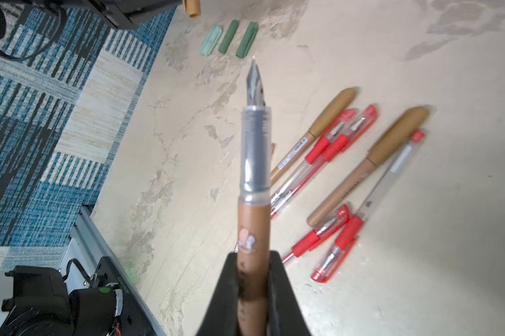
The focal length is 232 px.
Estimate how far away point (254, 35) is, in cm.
37.0
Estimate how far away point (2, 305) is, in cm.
24.6
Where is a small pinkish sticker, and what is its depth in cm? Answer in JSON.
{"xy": [245, 241], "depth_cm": 7.7}
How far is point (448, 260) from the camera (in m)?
0.16
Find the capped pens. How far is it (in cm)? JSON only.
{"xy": [399, 132], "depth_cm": 19.4}
